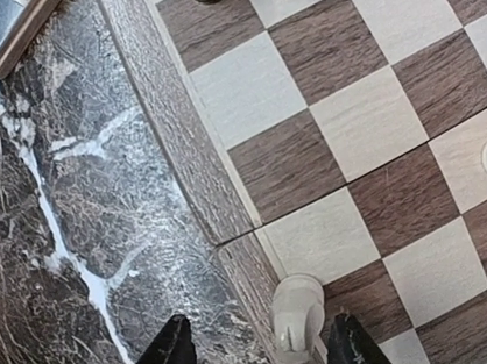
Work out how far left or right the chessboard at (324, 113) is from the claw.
20 millimetres right

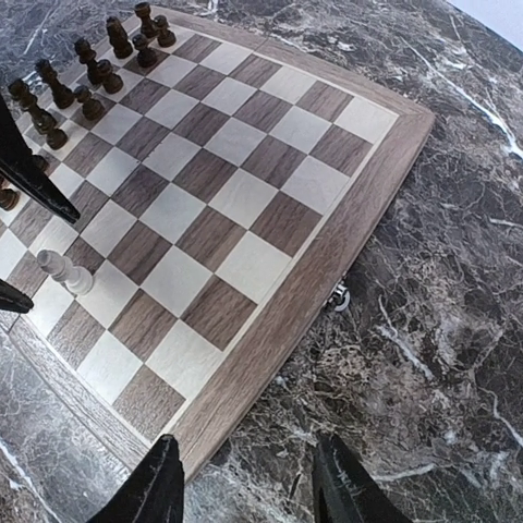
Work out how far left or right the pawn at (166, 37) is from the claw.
68 millimetres left

